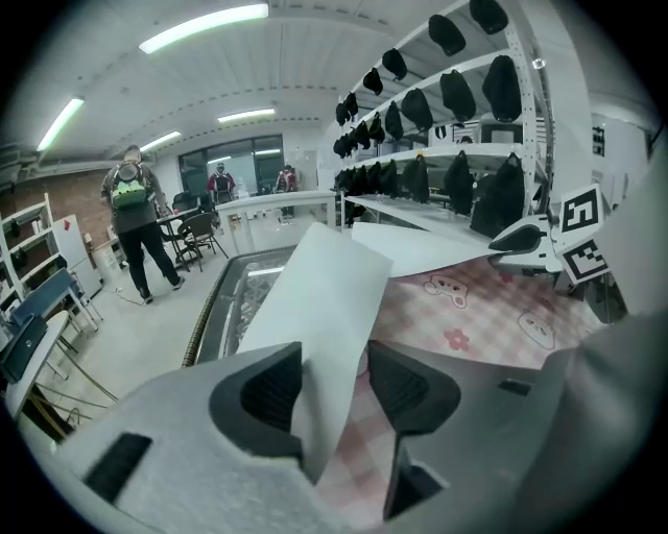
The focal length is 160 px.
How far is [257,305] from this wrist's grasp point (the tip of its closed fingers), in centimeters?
17.3

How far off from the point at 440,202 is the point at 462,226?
1179 millimetres

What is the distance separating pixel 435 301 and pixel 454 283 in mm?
81

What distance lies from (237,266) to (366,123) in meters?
1.544

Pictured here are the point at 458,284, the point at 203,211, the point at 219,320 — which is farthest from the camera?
the point at 203,211

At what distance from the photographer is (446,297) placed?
0.222 metres

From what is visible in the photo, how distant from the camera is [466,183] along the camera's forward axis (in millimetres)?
482

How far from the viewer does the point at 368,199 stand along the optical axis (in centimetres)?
151.4

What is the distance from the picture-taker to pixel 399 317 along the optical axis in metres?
0.198

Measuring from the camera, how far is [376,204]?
130.5 cm

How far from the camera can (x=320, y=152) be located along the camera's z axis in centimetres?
399.6

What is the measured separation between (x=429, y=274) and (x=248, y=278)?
0.359 meters

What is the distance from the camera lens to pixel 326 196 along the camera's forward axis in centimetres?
102.0

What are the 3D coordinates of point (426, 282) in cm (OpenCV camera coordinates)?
(17.1, 3.1, 26.1)

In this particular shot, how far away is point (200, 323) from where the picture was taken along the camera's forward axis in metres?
0.179

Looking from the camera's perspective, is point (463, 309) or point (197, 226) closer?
point (463, 309)

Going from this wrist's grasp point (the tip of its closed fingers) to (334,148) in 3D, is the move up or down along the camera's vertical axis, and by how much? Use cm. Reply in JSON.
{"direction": "up", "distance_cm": 147.6}

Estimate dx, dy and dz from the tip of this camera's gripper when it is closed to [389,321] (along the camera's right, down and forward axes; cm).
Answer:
(6.7, 2.1, 8.3)

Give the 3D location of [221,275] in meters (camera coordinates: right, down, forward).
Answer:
(-0.236, 0.023, 0.295)

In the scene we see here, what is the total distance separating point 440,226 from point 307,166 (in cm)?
450.1

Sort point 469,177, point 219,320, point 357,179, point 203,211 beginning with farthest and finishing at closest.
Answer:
point 203,211 → point 357,179 → point 469,177 → point 219,320

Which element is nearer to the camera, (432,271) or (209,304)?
(209,304)

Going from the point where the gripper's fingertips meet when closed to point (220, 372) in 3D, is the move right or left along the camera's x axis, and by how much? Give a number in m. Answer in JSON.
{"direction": "left", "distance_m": 0.056}

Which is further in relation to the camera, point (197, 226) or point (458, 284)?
point (197, 226)

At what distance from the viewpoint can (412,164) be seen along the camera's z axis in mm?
716

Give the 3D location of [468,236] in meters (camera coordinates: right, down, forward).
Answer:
(0.652, -0.139, 0.611)

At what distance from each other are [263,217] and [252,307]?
494.8 cm
